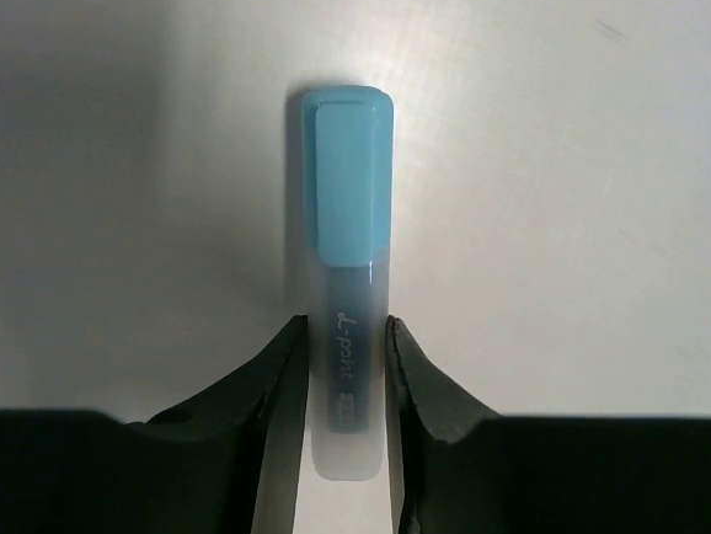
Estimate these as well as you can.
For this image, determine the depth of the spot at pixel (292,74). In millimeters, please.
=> 128
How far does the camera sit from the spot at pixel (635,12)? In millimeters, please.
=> 140
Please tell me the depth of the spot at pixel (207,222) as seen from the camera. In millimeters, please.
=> 138
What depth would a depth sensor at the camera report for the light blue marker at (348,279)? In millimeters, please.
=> 136
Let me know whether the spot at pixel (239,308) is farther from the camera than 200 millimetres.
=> no
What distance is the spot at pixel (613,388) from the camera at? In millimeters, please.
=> 195
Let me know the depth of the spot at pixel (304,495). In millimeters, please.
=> 182
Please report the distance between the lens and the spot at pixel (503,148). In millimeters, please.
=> 147
